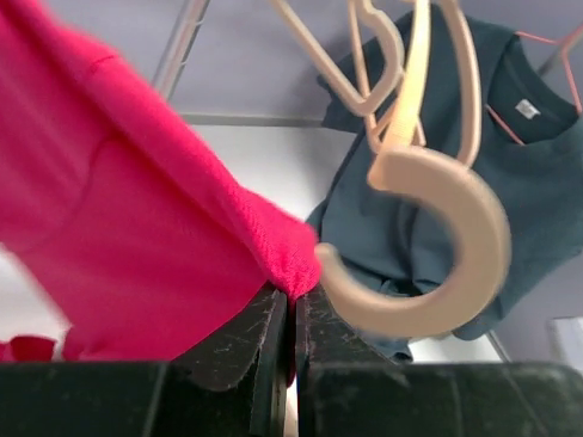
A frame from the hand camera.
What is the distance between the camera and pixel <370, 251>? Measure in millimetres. 746
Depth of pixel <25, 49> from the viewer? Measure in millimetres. 177
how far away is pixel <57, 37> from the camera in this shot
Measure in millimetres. 167
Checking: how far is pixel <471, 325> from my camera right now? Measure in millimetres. 691
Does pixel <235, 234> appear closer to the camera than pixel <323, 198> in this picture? yep
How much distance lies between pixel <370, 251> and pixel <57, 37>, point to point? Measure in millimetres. 627
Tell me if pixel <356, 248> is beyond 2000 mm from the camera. nope
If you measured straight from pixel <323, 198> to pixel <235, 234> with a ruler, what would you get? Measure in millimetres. 693
